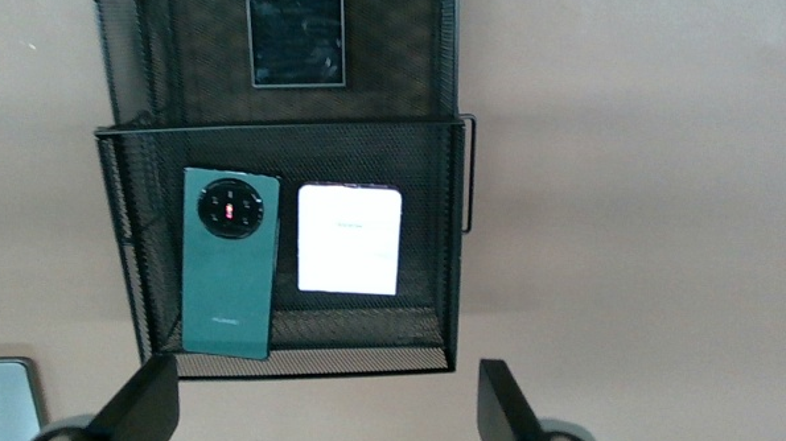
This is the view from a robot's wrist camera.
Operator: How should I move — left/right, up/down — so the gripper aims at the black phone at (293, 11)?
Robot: Go 4.2 centimeters to the left and 16.4 centimeters up.
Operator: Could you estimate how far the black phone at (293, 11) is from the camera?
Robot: 38.4 centimeters or so.
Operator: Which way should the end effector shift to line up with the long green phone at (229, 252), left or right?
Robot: Should be left.
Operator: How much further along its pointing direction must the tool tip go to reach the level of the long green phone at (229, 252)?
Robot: 21.8 centimeters or so.
